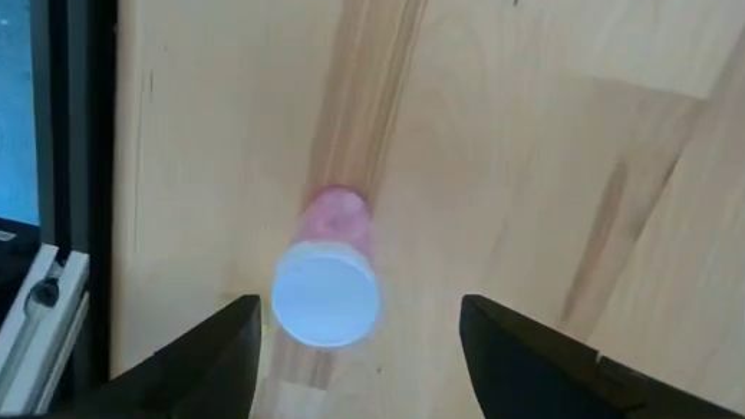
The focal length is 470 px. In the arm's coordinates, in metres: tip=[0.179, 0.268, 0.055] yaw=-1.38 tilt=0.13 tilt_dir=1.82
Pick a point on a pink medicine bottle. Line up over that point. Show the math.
Pink medicine bottle: pixel (328, 287)
Spot straight below the gripper: (374, 312)
Gap right in the image ≈ -0.011 m
Gap up in the image ≈ 0.007 m
Image right, in the arm's axes = (cos(yaw), sin(yaw)) = (cos(-1.38), sin(-1.38)) = (0.190, -0.982)
Image up, in the arm's axes = (-sin(yaw), cos(yaw)) = (0.982, 0.190)
Move = gap right · image right + gap up · image up = -0.011 · (0.190, -0.982) + 0.007 · (0.982, 0.190) = (0.005, 0.012) m
Goal = tip + move = (0.179, 0.268) + (0.005, 0.012) = (0.184, 0.280) m
Length of the move = √(0.005² + 0.012²) = 0.013 m
Lined up before the move (within 0.02 m)? 0.013 < 0.02, so yes
